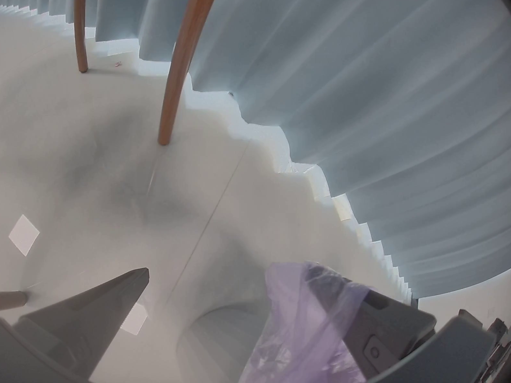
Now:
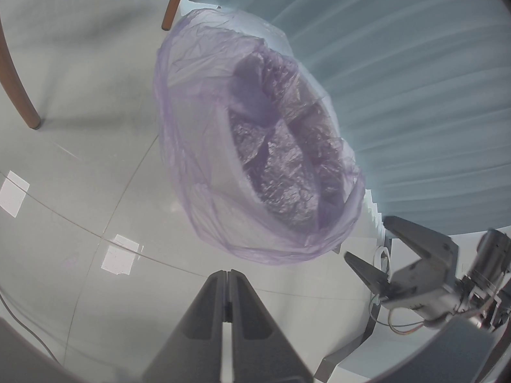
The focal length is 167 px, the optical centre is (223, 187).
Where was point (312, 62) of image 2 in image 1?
[343, 158]
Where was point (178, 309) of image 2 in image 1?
out of view
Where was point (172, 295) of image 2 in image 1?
out of view
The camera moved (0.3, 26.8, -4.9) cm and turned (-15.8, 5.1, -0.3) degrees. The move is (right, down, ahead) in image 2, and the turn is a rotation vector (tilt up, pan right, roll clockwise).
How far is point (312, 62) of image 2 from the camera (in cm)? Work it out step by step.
In image 1: (343, 158)
Lens distortion: too large to triangulate
Depth ≈ 51.2 cm
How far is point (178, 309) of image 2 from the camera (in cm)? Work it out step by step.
In image 1: out of view, so can't triangulate
Depth ≈ 29.5 cm
